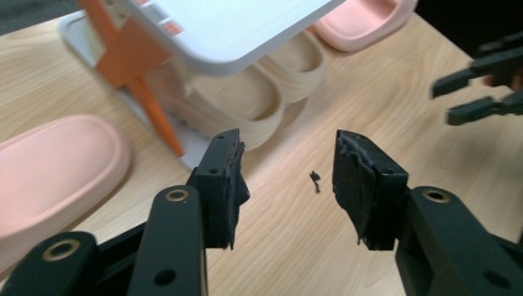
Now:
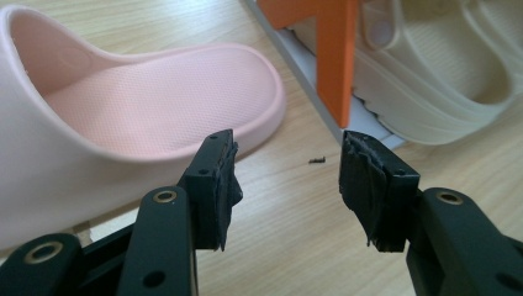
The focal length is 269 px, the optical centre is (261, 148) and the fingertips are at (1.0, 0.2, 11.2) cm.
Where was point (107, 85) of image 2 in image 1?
out of view
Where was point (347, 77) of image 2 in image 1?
[164, 121]
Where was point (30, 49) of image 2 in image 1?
out of view
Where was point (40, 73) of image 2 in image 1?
out of view
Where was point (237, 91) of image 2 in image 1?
[82, 155]
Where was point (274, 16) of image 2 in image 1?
[114, 78]
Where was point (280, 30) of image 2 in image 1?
[120, 88]
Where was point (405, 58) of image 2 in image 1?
[199, 100]
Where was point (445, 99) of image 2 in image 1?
[234, 123]
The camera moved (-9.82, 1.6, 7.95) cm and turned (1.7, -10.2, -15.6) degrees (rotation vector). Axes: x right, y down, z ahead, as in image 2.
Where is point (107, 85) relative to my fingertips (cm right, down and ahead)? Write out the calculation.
Same point in image 1: out of view, so can't triangulate
Depth by eye ≈ 17.4 cm
Right of the camera = (x − centre x) × depth ÷ focal length = (107 − 261) × 17.4 ÷ 269 = -10.0 cm
Down from the camera = (y − centre y) × depth ÷ focal length = (85 − 148) × 17.4 ÷ 269 = -4.1 cm
From the fingertips = (right, down, depth) − fingertips = (-10.0, -4.1, 17.4) − (1.0, 0.2, 11.2) = (-11.0, -4.3, 6.2) cm
Would closing now pinch that exact spot? no
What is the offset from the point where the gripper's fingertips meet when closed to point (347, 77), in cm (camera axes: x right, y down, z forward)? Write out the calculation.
Same point in image 1: (164, 121)
Lens distortion: small
Without the rotation = (164, 121) rotated by (-1.7, 10.2, 15.6) degrees = (224, 112)
Parallax in x = 224 − 347 = -123 px
Pixels from centre = 224 − 261 = -37 px
Depth = (focal length × move right − pixels from centre × move ahead) ÷ parallax = (269 × (-9.82) − (-37) × 7.95) ÷ (-123) = (-2641.58 − (-294.15)) ÷ (-123) = -2347.43 ÷ (-123) = 19.1 cm
Right of the camera = (x − centre x) × depth ÷ focal length = (347 − 261) × 19.1 ÷ 269 = 6.1 cm
Down from the camera = (y − centre y) × depth ÷ focal length = (77 − 148) × 19.1 ÷ 269 = -5.0 cm
From the fingertips = (right, down, depth) − fingertips = (6.1, -5.0, 19.1) − (1.0, 0.2, 11.2) = (5.1, -5.2, 7.9) cm
Would closing now pinch that exact spot? no
